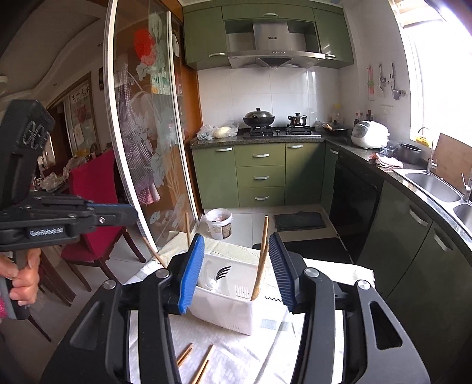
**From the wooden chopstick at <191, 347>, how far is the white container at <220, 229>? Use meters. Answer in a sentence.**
The distance of the wooden chopstick at <191, 347> from the white container at <220, 229> is about 1.310 meters.

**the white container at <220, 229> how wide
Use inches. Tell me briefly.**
The white container at <220, 229> is roughly 8.3 inches across.

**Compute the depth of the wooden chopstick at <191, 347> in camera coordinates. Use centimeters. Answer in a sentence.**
In this image, the depth of the wooden chopstick at <191, 347> is roughly 24.3 centimeters.

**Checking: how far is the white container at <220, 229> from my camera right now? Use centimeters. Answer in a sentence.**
The range from the camera to the white container at <220, 229> is 155.3 centimeters.

